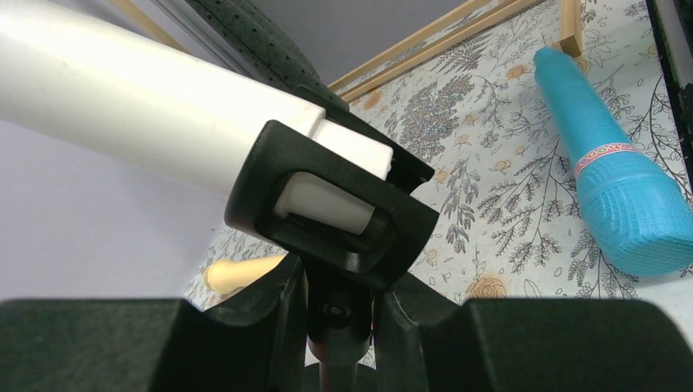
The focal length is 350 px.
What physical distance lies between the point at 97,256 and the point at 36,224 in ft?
0.324

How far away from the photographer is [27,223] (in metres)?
0.542

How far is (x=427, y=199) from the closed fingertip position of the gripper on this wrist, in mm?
214

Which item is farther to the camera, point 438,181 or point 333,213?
point 438,181

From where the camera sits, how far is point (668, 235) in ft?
0.528

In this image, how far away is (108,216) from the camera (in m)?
0.621

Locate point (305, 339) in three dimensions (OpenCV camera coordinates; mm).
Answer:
(-12, 40, 100)

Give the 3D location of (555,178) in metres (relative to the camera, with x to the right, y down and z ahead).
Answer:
(0.156, -0.016, 0.263)

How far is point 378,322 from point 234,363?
0.054m

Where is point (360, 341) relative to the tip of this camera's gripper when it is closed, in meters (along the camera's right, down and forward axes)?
(0.006, 0.025, -0.040)

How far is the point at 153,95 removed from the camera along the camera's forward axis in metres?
0.073

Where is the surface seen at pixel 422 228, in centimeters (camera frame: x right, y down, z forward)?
(1.7, 0.6, 7.9)

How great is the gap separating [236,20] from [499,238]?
0.336 m

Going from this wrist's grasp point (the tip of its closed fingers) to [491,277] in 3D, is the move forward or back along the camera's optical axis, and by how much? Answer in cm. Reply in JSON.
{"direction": "forward", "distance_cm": 10.2}

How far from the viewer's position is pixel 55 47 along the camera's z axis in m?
0.070

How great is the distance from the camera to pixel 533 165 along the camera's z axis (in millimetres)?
283

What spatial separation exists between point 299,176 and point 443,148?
0.325 m

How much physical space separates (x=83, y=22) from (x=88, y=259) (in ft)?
2.150

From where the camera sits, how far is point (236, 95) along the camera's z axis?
0.078 metres

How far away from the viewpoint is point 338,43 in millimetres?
685

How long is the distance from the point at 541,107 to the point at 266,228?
12.45 inches

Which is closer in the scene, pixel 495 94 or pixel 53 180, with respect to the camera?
pixel 495 94

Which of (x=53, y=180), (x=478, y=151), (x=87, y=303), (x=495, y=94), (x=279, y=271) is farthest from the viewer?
(x=53, y=180)

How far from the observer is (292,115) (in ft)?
0.263

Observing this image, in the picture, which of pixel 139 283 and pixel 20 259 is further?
pixel 139 283

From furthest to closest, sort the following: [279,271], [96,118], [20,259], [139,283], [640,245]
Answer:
[139,283], [20,259], [640,245], [279,271], [96,118]

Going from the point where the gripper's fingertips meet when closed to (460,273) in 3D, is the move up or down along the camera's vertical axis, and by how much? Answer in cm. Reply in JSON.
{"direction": "down", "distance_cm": 3.8}
